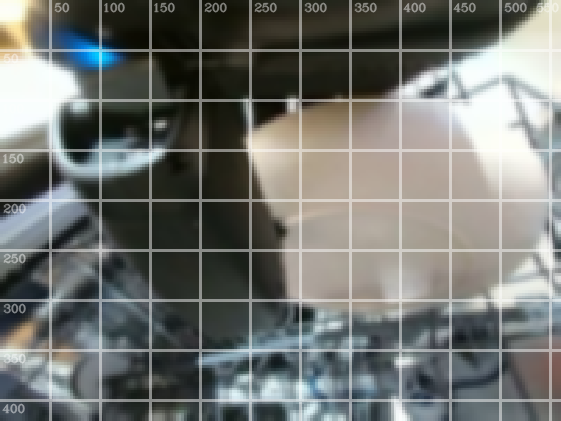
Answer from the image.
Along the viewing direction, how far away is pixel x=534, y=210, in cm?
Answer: Around 11.3 centimetres.
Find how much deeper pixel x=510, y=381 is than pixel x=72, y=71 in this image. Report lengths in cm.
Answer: Around 12.7 centimetres.
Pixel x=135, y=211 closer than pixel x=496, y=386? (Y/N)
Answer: Y.
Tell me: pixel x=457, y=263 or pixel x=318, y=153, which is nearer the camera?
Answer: Pixel x=318, y=153.
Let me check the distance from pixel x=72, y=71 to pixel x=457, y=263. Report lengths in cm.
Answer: Around 14.1 centimetres.
